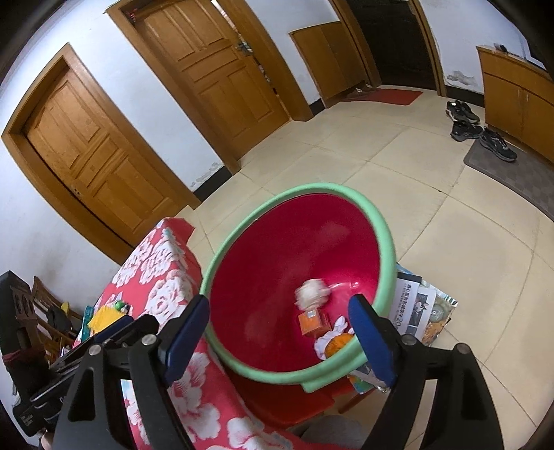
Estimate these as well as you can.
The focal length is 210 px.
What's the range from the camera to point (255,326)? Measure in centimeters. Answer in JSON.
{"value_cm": 33.0}
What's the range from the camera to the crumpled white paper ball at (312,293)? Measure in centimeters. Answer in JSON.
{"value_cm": 39.3}
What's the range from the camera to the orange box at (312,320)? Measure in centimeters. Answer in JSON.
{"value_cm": 38.1}
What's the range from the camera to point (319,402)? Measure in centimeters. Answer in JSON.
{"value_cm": 23.5}
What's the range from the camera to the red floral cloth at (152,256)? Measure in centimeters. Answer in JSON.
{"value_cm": 35.6}
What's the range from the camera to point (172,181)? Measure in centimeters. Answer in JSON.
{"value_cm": 151.6}
